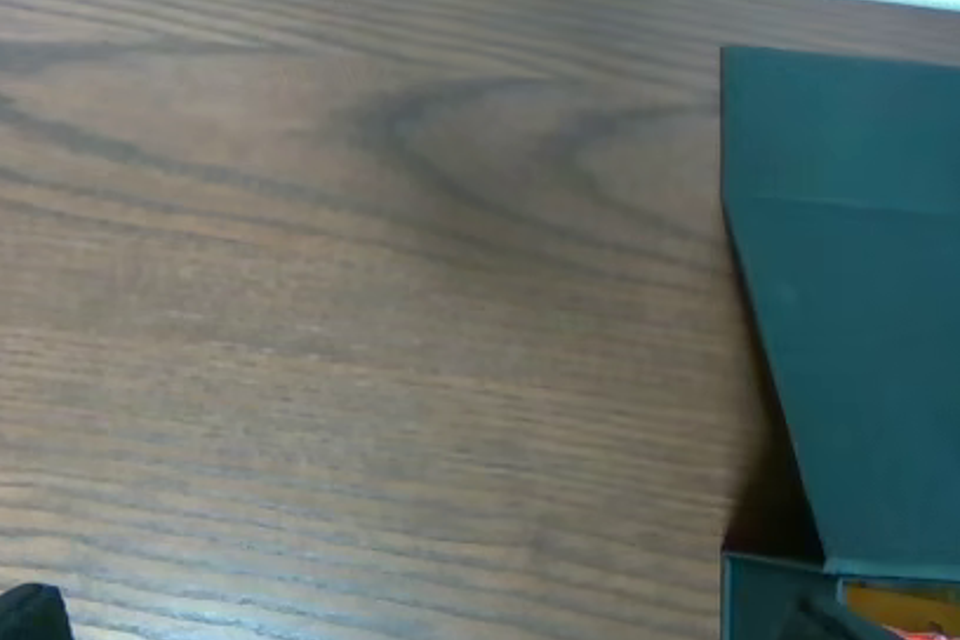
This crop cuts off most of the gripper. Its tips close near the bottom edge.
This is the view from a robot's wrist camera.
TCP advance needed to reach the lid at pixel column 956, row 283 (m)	0.25
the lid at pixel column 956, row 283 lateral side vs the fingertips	right
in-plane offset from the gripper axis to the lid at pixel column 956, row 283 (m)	0.24 right / 0.05 down
